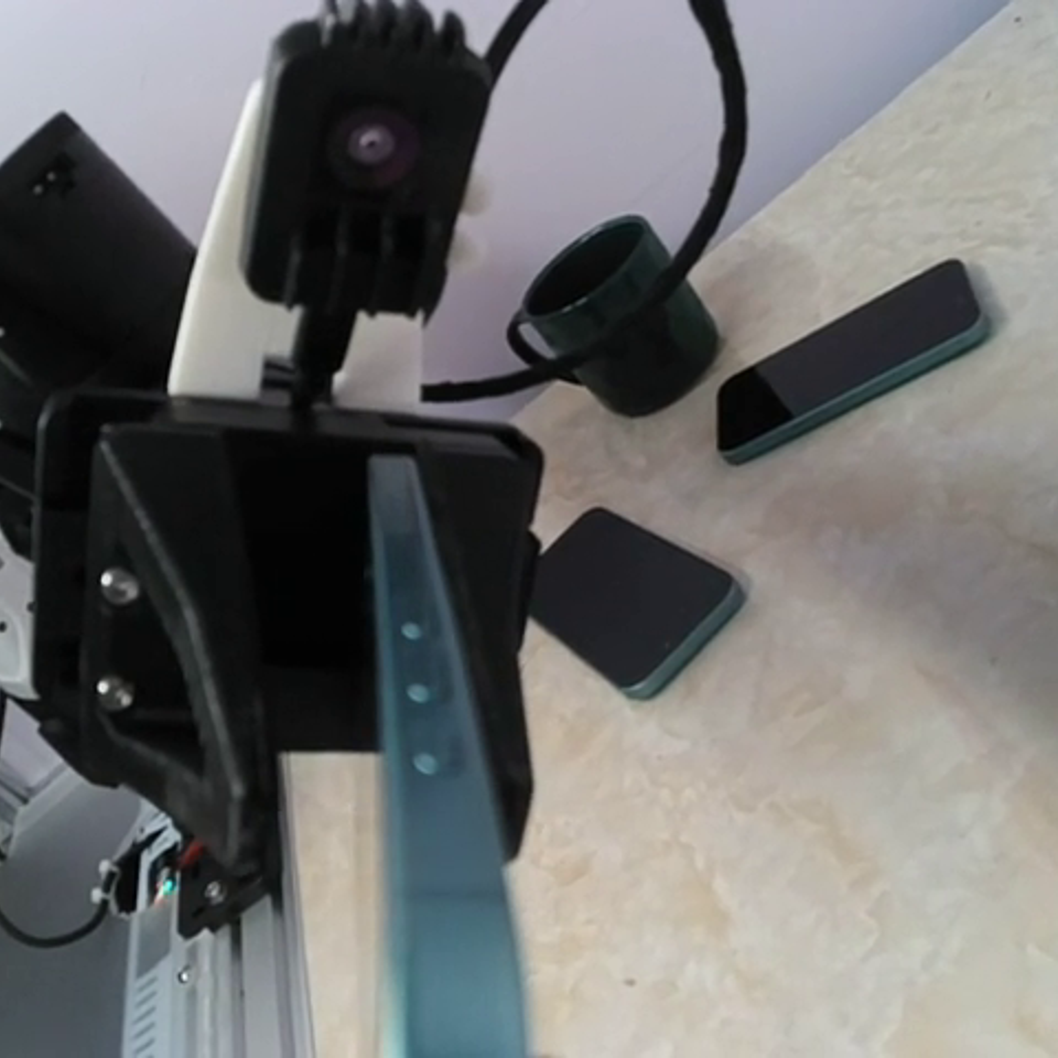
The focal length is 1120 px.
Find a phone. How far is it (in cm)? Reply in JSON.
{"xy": [920, 325], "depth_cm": 50.4}
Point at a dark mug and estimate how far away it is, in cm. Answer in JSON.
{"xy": [587, 303], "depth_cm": 59.3}
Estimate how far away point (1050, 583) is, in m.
0.368
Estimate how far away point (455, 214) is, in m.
0.187
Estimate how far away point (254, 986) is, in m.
0.518
